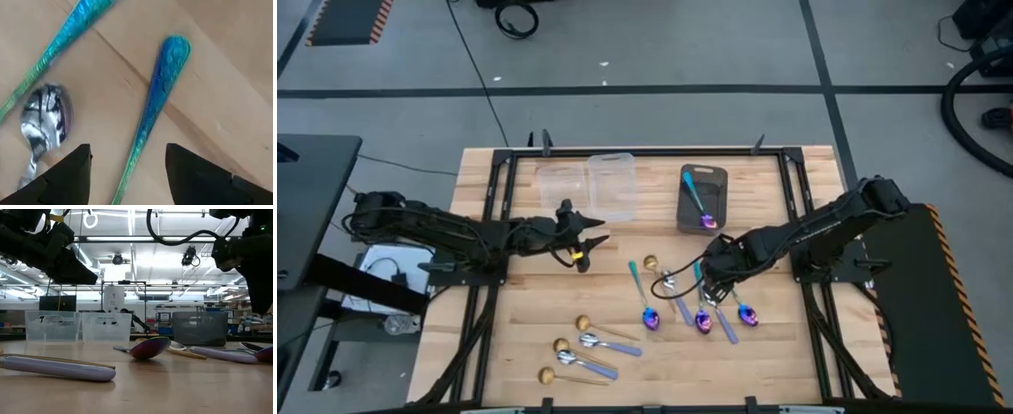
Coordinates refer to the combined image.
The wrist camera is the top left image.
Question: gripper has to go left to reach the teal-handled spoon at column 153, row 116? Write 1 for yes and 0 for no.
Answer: 0

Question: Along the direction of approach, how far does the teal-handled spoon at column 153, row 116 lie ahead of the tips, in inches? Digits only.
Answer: 2.7

